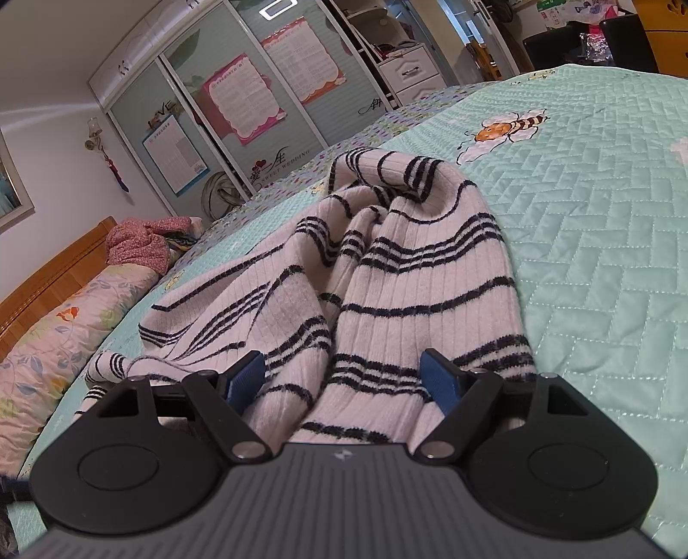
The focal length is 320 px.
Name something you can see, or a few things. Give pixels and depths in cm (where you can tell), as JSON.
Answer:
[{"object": "pink garment", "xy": [138, 245], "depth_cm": 123.6}, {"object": "wooden headboard", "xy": [56, 267]}, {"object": "floral pillow", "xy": [56, 340]}, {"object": "printed bee", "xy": [508, 129], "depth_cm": 32.9}]

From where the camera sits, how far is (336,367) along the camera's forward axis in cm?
15.3

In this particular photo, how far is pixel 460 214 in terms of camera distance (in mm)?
190

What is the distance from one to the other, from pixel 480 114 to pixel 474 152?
21.0cm

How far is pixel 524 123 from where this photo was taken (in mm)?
318

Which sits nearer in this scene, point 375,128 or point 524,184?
point 524,184

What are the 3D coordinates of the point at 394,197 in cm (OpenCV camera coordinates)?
(3.8, -6.7, 24.9)

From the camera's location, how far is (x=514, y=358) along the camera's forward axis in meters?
0.111

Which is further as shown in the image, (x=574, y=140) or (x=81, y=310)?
(x=81, y=310)

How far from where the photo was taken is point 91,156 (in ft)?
5.698

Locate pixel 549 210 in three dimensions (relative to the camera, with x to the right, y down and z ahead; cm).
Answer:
(12.6, -4.4, 16.8)

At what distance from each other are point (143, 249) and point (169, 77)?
1.638 m

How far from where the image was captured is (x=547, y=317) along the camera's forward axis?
4.52 inches

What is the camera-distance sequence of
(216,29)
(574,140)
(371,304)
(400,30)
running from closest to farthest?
(371,304) → (574,140) → (216,29) → (400,30)

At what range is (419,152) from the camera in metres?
0.456

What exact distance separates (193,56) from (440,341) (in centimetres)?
266.1

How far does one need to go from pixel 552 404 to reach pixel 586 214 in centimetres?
13.1

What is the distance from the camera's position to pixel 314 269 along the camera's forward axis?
0.201m
